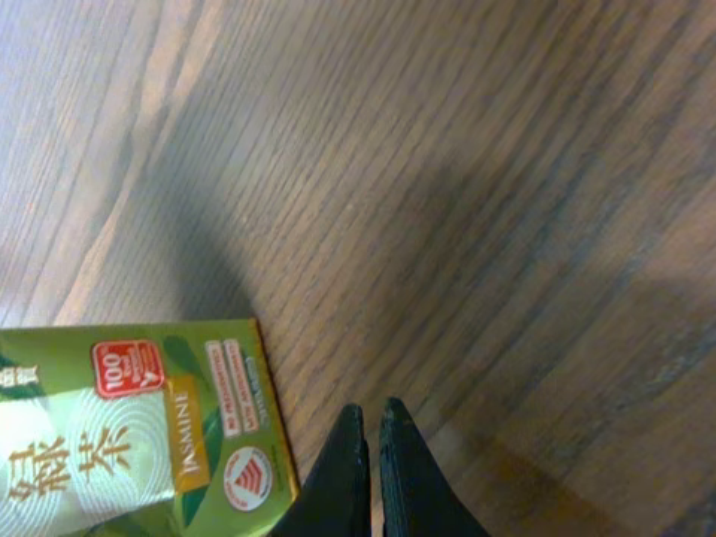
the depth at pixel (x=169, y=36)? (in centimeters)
About 18.3 cm from the camera.
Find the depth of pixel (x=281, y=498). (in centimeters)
Approximately 12.4 cm.
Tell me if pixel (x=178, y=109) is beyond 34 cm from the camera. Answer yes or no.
No
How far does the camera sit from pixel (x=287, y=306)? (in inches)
It's roughly 5.4 in from the lens.
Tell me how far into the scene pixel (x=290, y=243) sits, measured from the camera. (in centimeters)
The camera is 13.8 cm from pixel (x=290, y=243).
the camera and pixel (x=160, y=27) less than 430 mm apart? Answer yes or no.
Yes
